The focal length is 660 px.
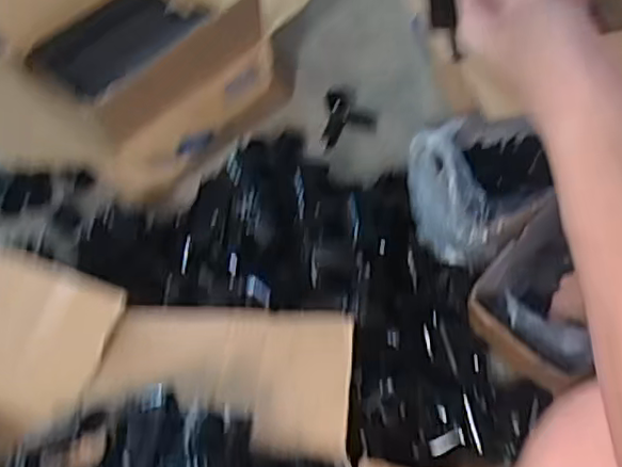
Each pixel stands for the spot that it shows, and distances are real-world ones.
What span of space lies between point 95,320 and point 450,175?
1.334ft

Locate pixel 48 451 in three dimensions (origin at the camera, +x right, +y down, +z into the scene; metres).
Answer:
(-0.228, 0.190, 0.661)

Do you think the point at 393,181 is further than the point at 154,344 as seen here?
Yes

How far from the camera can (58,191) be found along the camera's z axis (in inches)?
39.68

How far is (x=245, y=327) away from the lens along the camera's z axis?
0.704m

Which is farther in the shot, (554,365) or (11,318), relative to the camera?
(11,318)

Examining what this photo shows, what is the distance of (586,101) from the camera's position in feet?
0.898

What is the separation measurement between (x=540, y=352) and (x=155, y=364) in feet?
1.279

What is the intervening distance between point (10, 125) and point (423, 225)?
51.5 centimetres

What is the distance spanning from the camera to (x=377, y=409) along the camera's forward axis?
2.269 feet

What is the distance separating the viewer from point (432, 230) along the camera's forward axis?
31.92 inches

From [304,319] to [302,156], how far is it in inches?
12.40

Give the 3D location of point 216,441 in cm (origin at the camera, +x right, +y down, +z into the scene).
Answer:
(-7.2, 16.6, 58.1)

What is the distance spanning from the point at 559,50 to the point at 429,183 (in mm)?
525

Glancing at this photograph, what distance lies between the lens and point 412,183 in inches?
33.68

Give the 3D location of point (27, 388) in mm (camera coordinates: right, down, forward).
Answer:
(-279, 151, 743)

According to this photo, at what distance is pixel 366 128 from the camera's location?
96.1 cm

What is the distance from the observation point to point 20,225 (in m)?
0.991

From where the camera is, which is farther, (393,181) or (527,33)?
(393,181)

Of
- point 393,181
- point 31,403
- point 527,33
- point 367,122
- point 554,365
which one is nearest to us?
point 527,33

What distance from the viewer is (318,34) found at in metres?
1.109

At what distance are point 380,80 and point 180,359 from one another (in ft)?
1.741

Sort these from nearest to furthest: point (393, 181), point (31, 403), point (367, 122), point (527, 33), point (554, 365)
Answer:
point (527, 33), point (554, 365), point (31, 403), point (393, 181), point (367, 122)
